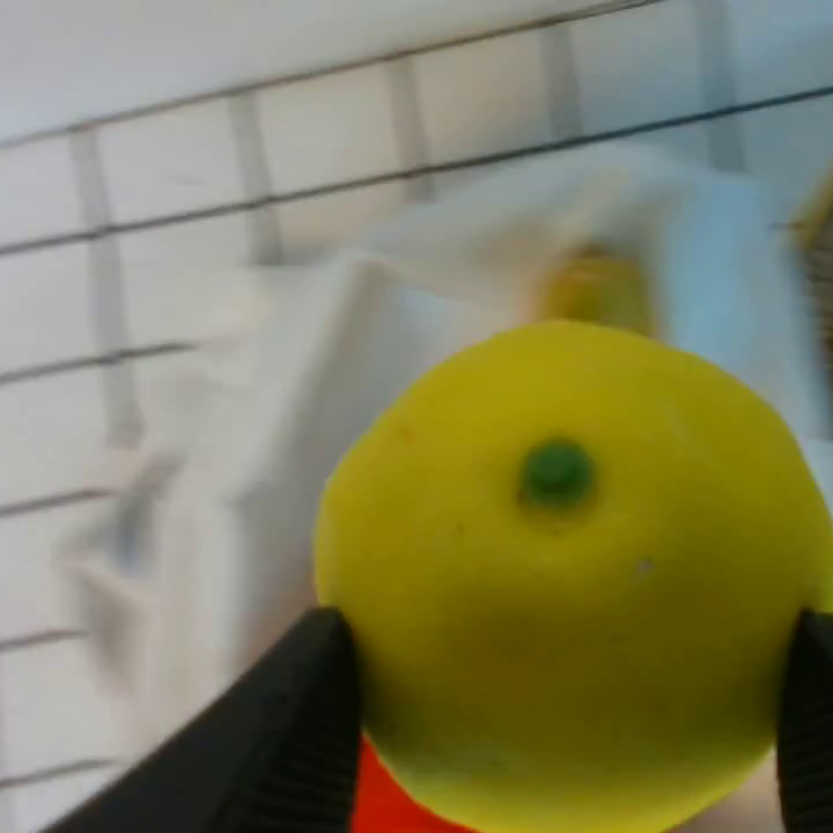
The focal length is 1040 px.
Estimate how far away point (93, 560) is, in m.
0.296
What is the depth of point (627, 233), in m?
0.245
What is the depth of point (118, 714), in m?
0.297
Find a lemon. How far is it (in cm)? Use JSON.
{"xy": [574, 533], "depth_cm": 10.2}
